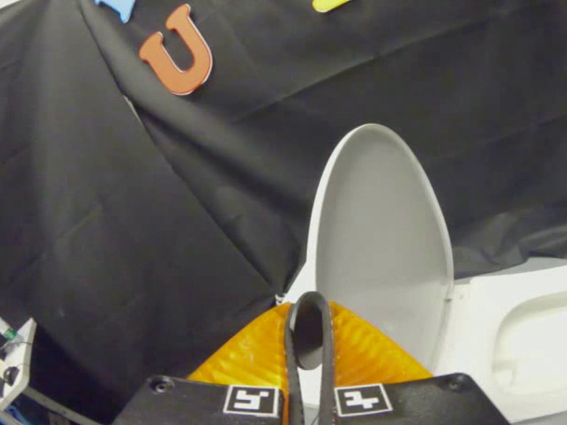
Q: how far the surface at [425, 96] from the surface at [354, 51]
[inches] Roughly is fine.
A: They're about 10 in apart.
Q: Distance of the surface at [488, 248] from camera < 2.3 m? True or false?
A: True
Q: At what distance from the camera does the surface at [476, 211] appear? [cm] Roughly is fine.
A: Close to 93 cm.
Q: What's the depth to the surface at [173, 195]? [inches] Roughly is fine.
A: It's 47 in away.
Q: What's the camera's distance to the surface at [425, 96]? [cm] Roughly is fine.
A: 73 cm or so.
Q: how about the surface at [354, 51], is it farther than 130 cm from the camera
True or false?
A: False
